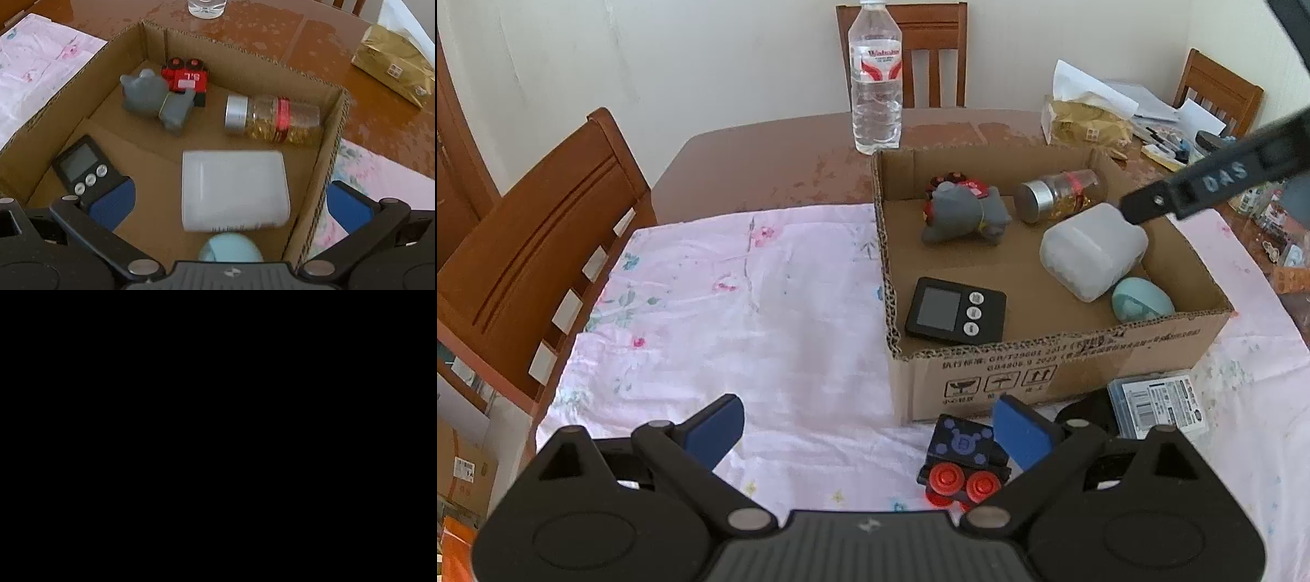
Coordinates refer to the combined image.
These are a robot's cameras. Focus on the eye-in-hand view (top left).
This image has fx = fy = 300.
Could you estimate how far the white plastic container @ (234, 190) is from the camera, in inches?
around 8.6 in
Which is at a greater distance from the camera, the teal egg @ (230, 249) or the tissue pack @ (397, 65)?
the tissue pack
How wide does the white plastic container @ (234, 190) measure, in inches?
around 3.2 in
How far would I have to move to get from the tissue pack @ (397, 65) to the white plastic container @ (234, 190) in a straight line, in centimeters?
around 29.9 cm
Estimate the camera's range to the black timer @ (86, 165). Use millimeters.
around 255 mm
